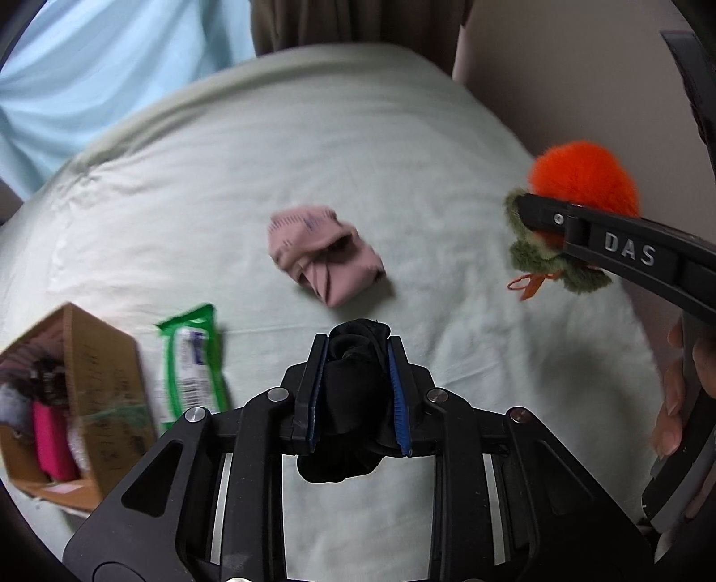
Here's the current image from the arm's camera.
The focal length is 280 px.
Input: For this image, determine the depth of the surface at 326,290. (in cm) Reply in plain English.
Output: The camera sees the surface at 326,290 at a depth of 20.1 cm.
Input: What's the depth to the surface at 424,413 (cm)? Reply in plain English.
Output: In camera coordinates, the surface at 424,413 has a depth of 7.1 cm.
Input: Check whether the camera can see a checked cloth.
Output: No
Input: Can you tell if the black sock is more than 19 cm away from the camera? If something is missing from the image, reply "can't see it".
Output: No
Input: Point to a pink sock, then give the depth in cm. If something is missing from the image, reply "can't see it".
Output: 321,254, 21.0 cm
